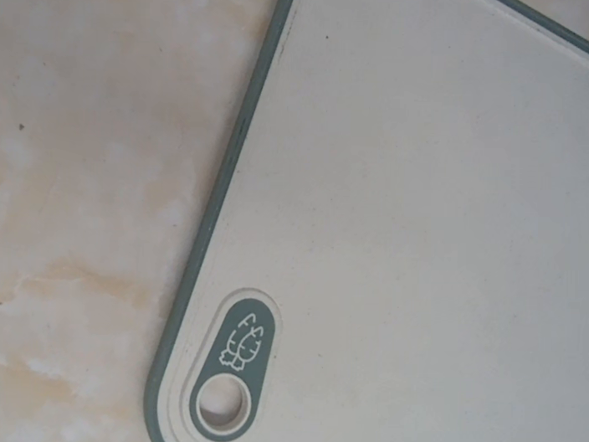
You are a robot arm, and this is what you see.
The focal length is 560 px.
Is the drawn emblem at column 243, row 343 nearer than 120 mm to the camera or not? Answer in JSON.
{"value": false}

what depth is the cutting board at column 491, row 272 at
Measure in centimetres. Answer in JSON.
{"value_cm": 33}

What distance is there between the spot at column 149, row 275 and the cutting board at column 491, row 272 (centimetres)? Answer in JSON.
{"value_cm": 18}

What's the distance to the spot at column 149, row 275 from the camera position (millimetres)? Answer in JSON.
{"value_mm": 253}

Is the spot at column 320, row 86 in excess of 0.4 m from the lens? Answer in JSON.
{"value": false}

